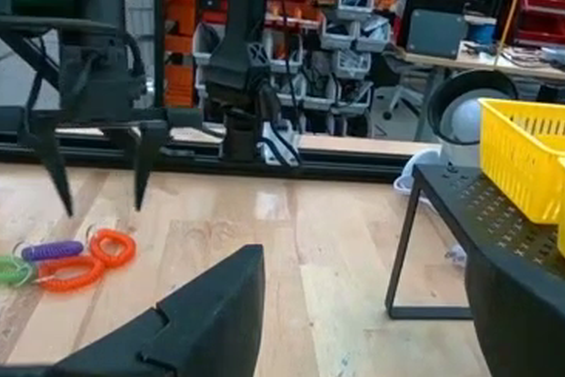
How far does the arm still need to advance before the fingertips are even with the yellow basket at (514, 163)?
roughly 23.2 centimeters

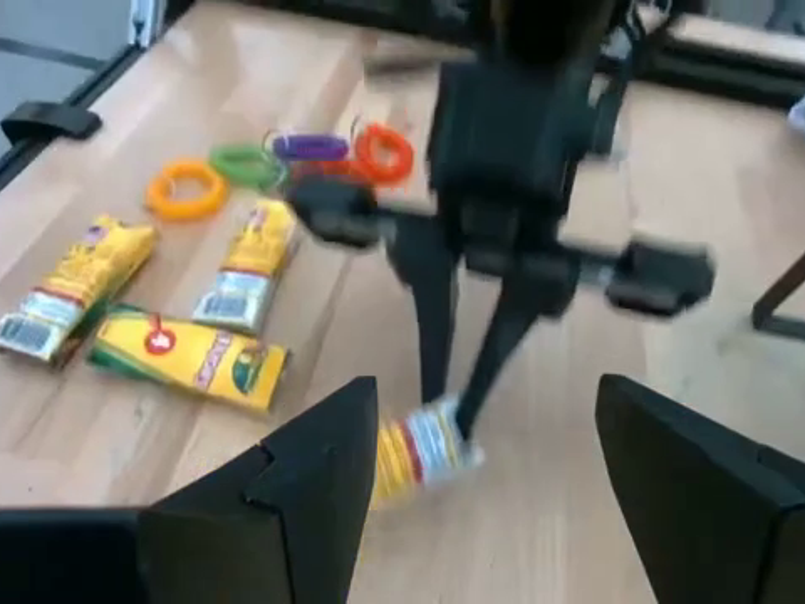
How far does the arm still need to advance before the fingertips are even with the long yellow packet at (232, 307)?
roughly 17.2 centimeters

